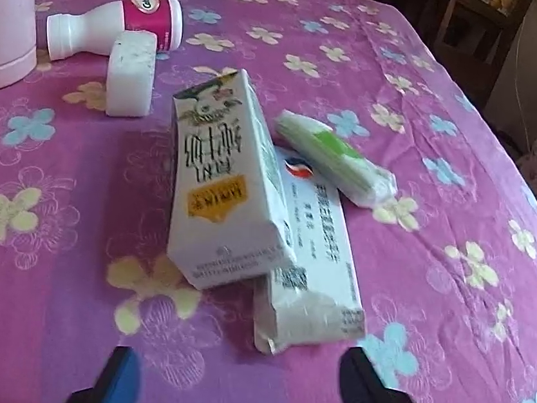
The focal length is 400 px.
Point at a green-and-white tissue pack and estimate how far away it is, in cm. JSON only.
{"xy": [334, 159], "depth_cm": 21.9}
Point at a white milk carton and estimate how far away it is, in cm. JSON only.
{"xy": [225, 178], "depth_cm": 16.9}
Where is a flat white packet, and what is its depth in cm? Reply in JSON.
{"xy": [315, 275], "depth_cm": 18.3}
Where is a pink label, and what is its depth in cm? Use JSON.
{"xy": [146, 18], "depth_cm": 26.1}
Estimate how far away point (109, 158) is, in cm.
22.4
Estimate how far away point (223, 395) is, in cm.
16.1
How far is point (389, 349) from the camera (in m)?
0.192
